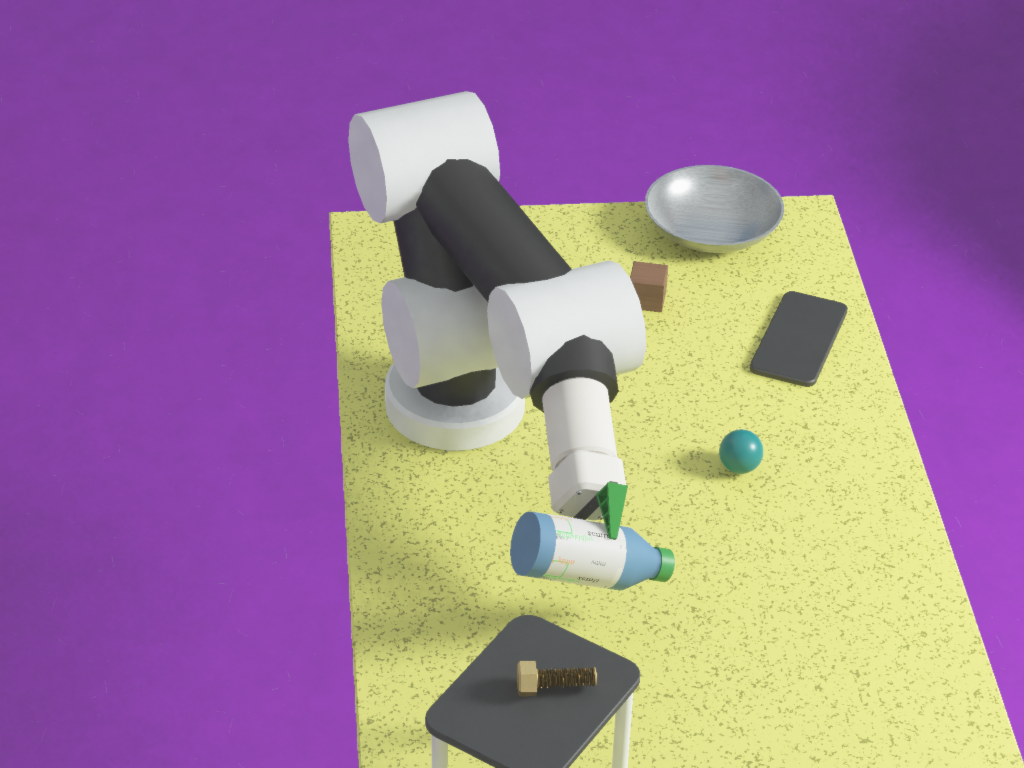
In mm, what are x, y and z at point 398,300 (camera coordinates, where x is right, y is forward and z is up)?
(-107, 2281, 79)

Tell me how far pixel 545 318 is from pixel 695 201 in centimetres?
54.4

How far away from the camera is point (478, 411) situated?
91.72 inches

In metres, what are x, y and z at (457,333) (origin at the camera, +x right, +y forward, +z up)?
(-0.051, 2.266, 0.047)

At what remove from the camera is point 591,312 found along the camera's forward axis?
7.138ft

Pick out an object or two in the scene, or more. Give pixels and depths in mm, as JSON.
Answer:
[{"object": "bottle", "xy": [585, 553], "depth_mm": 2061}, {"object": "phone", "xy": [799, 338], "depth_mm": 2472}]

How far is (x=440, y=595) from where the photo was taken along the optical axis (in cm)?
218.3

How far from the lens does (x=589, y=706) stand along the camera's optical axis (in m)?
1.903

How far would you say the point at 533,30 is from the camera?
4.515 meters

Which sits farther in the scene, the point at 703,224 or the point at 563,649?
the point at 703,224

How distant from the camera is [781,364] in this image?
2.439 metres

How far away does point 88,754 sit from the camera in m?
3.105

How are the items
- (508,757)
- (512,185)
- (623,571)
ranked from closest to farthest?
(508,757)
(623,571)
(512,185)

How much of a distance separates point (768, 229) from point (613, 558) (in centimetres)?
64.5

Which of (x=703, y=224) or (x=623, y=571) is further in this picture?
(x=703, y=224)

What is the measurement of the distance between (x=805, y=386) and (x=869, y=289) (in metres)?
1.524

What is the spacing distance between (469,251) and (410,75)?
7.238ft

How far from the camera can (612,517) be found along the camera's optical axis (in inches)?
81.76
